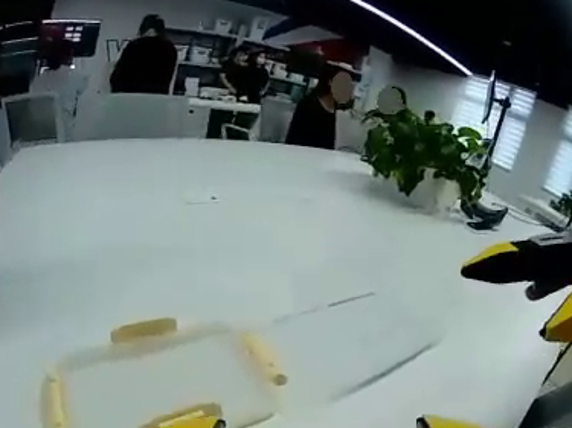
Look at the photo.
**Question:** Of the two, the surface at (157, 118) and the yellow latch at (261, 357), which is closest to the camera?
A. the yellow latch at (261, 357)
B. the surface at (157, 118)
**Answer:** A.

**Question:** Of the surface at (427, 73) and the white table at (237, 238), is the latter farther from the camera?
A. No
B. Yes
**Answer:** A.

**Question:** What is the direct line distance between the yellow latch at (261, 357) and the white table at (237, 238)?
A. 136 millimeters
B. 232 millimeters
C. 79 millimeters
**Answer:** B.

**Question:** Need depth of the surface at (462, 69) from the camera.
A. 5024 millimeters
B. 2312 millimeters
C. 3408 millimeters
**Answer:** A.

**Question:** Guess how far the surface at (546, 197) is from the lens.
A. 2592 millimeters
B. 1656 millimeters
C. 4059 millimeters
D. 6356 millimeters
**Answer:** C.

